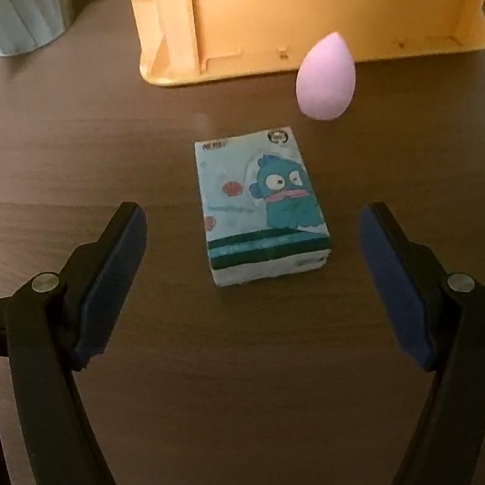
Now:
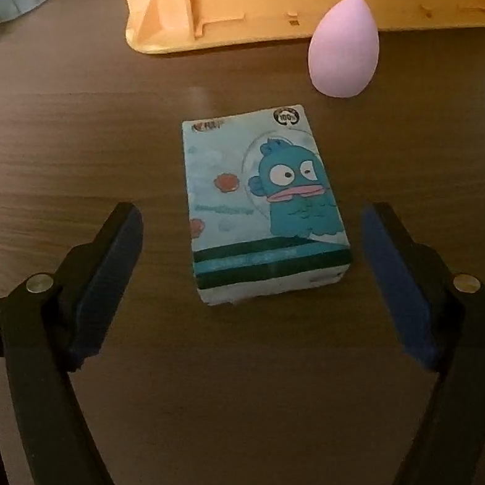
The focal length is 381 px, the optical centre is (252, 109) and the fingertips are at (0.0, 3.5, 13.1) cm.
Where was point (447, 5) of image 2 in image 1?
[418, 36]
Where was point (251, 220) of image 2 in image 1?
[252, 217]
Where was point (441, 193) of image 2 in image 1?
[410, 196]
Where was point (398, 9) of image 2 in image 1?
[374, 42]
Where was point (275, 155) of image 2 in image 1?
[269, 166]
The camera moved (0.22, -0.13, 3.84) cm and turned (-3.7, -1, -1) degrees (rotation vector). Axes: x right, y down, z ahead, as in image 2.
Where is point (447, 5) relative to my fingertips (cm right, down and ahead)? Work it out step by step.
Same point in image 1: (418, 36)
Lens distortion: too large to triangulate
Estimated depth ≈ 23.2 cm
Right of the camera ≈ 13.5 cm
Down from the camera ≈ -7.2 cm
Offset = (right, down, depth) - fingertips = (13.5, -7.2, 23.2) - (0.0, 3.5, 13.1) = (13.5, -10.7, 10.1) cm
Would closing now pinch that exact spot? no
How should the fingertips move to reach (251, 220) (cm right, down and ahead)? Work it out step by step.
Same point in image 1: (252, 217)
Lens distortion: small
With the camera's turn undone = (252, 217) rotated by (3.7, 1, 1) degrees = (257, 191)
Disparity in y = 191 - 220 = -29 px
Pixels from centre = 191 - 109 = 82 px
Depth = (focal length · move down - pixels from centre · move ahead) / disparity = (381 · (-0.13) - 82 · 3.84) / (-29) = (-49.53 - 314.88) / (-29) = -364.41 / (-29) = 12.6 cm
Right of the camera = (x - centre x) · depth / focal length = (251 - 252) · 12.6 / 381 = 0.0 cm
Down from the camera = (y - centre y) · depth / focal length = (220 - 109) · 12.6 / 381 = 3.7 cm
Offset = (right, down, depth) - fingertips = (0.0, 3.7, 12.6) - (0.0, 3.5, 13.1) = (0.0, 0.2, -0.5) cm
Would closing now pinch that exact spot? yes
